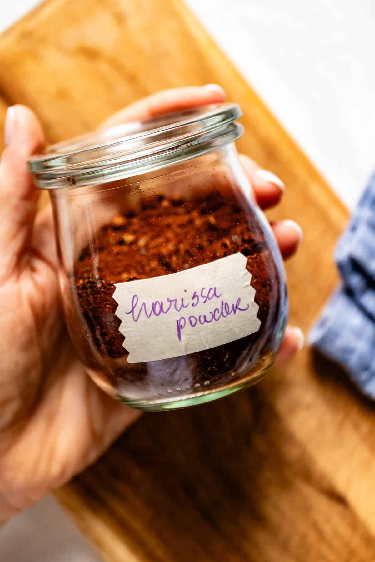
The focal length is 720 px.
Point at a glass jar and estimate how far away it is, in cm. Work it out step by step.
Pixel: (164, 258)
Edge pixels: (130, 123), (200, 402)
Span in the image = sqrt((200 - 130)**2 + (402 - 123)**2) = 288 px
Actual span ~ 8.8 cm
Distance = focal length * actual span / span in the image = 720 * 8.8 / 288 = 22.0 cm
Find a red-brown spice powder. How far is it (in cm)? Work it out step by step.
Pixel: (164, 255)
Edge pixels: (73, 337), (268, 236)
Span in the image = sqrt((268 - 73)**2 + (337 - 236)**2) = 220 px
Actual span ~ 6.8 cm
Distance = focal length * actual span / span in the image = 720 * 6.8 / 220 = 22.3 cm
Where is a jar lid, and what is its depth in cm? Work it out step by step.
Pixel: (137, 147)
Edge pixels: (32, 172), (241, 113)
Span in the image = sqrt((241 - 32)**2 + (172 - 113)**2) = 217 px
Actual span ~ 6.5 cm
Distance = focal length * actual span / span in the image = 720 * 6.5 / 217 = 21.6 cm
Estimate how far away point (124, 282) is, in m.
0.215
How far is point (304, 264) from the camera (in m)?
0.319
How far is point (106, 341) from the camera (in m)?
0.225
